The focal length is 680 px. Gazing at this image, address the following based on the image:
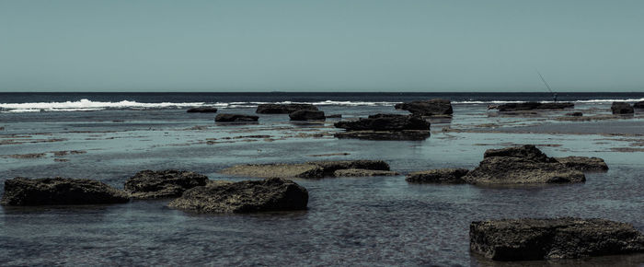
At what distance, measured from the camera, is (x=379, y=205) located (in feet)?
40.7

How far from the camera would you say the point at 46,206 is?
12750 millimetres

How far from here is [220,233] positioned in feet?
33.4

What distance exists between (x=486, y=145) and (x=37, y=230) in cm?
1898

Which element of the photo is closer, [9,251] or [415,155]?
[9,251]

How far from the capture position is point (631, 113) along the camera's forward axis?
207ft

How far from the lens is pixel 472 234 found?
9.02 m

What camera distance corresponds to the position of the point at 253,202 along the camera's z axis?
1198cm

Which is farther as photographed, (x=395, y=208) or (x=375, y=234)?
(x=395, y=208)

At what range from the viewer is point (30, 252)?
8.98 meters

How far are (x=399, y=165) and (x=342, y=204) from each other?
23.1 ft

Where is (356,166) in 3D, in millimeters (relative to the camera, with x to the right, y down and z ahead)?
(893, 846, 17625)

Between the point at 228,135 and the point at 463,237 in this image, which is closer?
the point at 463,237

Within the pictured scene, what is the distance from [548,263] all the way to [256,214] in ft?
16.8

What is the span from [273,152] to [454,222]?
13.9m

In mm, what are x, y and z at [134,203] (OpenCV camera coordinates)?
(-3584, 1347, 13031)

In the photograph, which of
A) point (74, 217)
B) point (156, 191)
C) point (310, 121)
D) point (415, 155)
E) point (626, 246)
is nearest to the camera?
point (626, 246)

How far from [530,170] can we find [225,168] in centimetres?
794

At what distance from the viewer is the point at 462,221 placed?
35.9 ft

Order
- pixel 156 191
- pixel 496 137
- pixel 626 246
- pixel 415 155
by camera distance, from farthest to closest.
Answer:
pixel 496 137
pixel 415 155
pixel 156 191
pixel 626 246

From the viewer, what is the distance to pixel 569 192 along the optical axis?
13.7m

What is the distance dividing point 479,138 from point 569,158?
12.3 meters

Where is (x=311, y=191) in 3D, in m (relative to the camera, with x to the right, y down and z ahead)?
(-0.22, 1.23, 14.34)
